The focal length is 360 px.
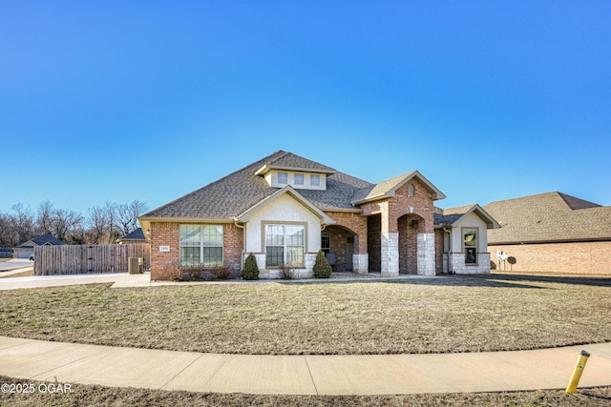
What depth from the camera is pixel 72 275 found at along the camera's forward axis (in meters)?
22.2

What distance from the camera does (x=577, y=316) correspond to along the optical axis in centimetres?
954

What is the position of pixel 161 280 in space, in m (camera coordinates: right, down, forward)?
(-6.72, 3.62, 16.95)

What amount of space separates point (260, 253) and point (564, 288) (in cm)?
1337

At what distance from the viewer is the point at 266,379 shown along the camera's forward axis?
200 inches

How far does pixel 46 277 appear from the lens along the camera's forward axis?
2105 centimetres

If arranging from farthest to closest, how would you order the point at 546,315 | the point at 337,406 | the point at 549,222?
the point at 549,222
the point at 546,315
the point at 337,406

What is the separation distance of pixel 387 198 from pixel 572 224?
1625 cm

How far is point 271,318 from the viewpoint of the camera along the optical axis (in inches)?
342

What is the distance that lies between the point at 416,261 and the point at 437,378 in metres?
16.1

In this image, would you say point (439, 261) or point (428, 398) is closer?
point (428, 398)

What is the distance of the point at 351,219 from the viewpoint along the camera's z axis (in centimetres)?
2062

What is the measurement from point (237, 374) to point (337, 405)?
1660mm

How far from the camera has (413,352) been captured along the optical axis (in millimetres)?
6379

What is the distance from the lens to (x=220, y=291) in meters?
13.2

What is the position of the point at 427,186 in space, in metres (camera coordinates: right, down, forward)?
(6.62, -0.93, 19.70)

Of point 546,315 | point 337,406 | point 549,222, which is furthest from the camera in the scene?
point 549,222

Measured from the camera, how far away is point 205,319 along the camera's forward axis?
8.62 m

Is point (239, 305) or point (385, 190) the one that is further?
point (385, 190)

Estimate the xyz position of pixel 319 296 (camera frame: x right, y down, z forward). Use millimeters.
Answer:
(459, 3105, 12031)

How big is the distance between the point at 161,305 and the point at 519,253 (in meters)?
27.6

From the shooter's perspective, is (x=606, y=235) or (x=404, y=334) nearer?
(x=404, y=334)

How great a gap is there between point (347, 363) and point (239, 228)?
521 inches
